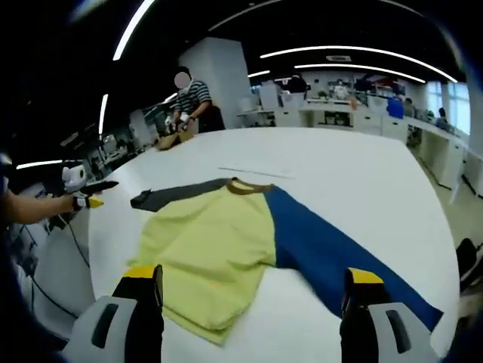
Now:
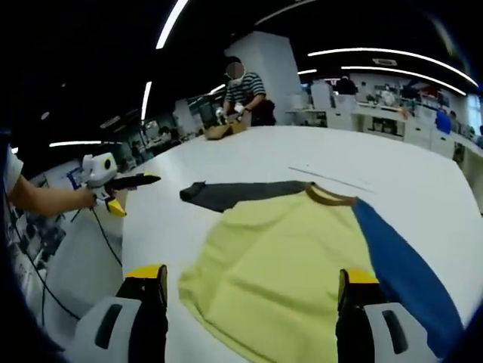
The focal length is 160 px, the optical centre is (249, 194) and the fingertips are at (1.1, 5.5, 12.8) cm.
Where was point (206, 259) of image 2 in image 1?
[143, 248]
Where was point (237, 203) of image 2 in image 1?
[169, 202]
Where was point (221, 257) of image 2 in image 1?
[154, 244]
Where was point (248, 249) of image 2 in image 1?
[176, 236]
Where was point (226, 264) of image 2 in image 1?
[157, 249]
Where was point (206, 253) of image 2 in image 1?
[143, 243]
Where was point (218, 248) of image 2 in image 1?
[151, 238]
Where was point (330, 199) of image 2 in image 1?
[244, 189]
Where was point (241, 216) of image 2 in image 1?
[172, 212]
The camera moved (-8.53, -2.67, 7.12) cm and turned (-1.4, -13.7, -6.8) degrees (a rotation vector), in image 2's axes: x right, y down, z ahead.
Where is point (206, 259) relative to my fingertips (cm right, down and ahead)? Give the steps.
Match in image 1: (143, 248)
Lens distortion: too large to triangulate
Depth by eye ≈ 23.0 cm
Right of the camera ≈ -6.7 cm
Down from the camera ≈ 10.2 cm
From the fingertips = (right, down, depth) - fingertips = (-6.7, 10.2, 23.0) - (1.1, 5.5, 12.8) = (-7.8, 4.7, 10.2) cm
Is that point where the fingertips would close? no
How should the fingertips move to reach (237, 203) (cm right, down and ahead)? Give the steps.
Match in image 1: (169, 202)
Lens distortion: too large to triangulate
Depth by eye ≈ 37.2 cm
Right of the camera ≈ -2.8 cm
Down from the camera ≈ 1.9 cm
From the fingertips = (right, down, depth) - fingertips = (-2.8, 1.9, 37.2) - (1.1, 5.5, 12.8) = (-3.9, -3.6, 24.4) cm
Is that point where the fingertips would close? no
